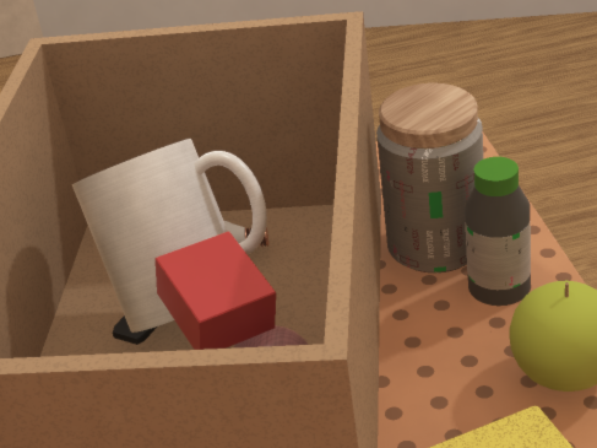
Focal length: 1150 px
The bottle near (498, 235) is how far from the camera in centimeters? Round it. 80 centimetres
Tell me how far into the scene the jar near (428, 173) sits, measured from the camera. Report lengths in centimeters. Round it. 81 centimetres
i need the depth for the spot at (163, 104)
Report lengths in centimeters. Round it. 91 centimetres
Which object, the spot at (299, 370) or the box near (215, 292), has more distance to the camera? the box near (215, 292)
Quick one: depth of the spot at (536, 204) in centimeters? Round it. 247 centimetres
From the camera, how far is the spot at (166, 155) in centimeters? Round it. 78 centimetres
More than 60 centimetres between the camera and the spot at (562, 367)? yep
